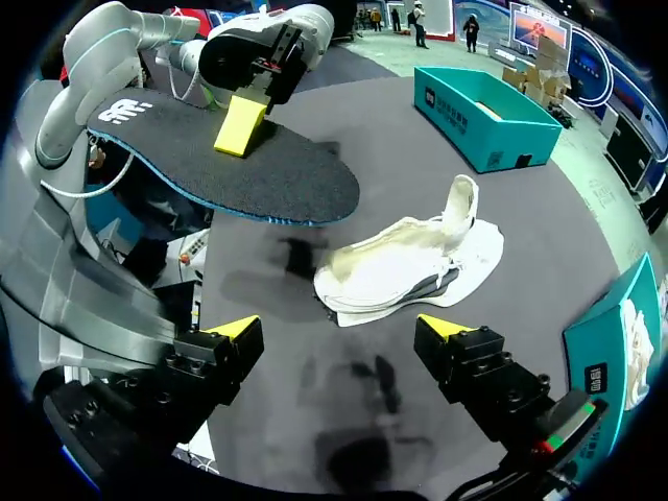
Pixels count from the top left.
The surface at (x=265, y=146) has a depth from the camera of 13.8 cm.
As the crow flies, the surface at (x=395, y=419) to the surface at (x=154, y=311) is 71.6 cm.
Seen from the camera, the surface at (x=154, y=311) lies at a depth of 49.6 cm.
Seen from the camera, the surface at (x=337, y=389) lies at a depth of 24.9 cm.
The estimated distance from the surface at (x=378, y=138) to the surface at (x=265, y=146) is 45.1 cm.
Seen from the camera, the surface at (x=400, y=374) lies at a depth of 24.8 cm.
